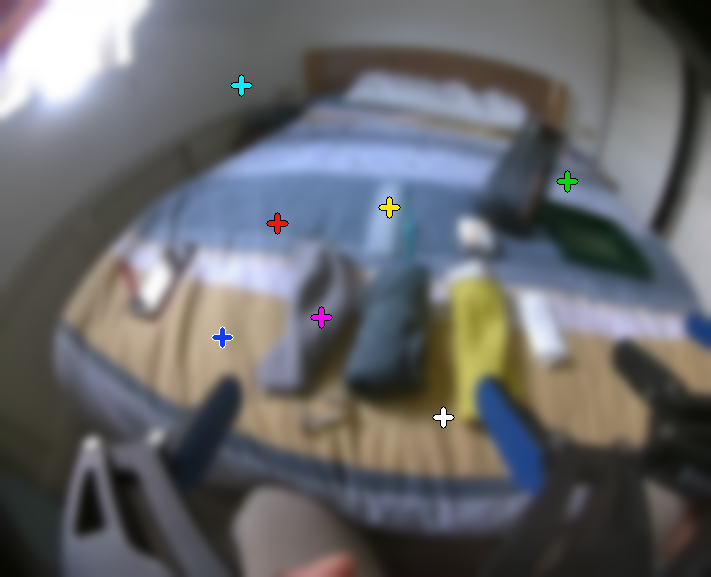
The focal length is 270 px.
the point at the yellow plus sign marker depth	489 mm
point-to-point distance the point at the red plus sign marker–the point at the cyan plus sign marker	1740 mm
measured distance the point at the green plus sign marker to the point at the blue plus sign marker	1158 mm
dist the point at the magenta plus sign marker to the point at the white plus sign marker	165 mm
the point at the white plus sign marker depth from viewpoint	249 mm
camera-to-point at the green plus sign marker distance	743 mm
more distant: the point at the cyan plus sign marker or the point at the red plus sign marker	the point at the cyan plus sign marker
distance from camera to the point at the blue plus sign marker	312 mm
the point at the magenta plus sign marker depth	296 mm
